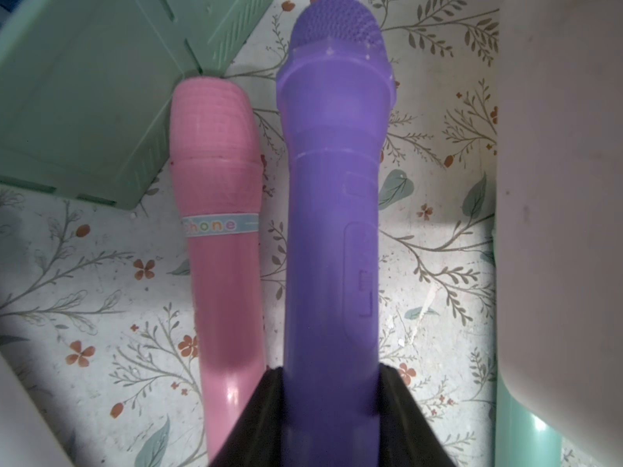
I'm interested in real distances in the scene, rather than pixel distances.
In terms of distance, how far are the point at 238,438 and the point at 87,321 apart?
0.141 meters

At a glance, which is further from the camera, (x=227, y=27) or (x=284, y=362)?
(x=227, y=27)

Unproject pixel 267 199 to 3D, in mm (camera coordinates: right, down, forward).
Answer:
(-27, -20, 166)

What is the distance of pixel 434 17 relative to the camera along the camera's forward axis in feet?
0.582

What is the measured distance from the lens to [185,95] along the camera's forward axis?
124mm

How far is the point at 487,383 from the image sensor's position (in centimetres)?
17.3

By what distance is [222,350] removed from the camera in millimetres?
130

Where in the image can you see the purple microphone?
(334, 202)

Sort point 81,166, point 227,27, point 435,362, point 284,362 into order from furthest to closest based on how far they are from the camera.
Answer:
point 435,362
point 227,27
point 81,166
point 284,362

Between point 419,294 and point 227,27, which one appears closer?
point 227,27

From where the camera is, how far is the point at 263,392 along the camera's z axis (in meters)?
0.081

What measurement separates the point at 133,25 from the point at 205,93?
0.031 m

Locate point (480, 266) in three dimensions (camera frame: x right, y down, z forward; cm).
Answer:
(11.8, 2.2, 17.5)

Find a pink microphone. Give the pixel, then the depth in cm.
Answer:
[216,181], 12.3 cm

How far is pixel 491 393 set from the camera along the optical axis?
0.569 ft

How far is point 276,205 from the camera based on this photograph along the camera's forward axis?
0.545 feet

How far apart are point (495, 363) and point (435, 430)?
0.059 metres

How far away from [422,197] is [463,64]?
94mm

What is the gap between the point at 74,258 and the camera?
0.157 m
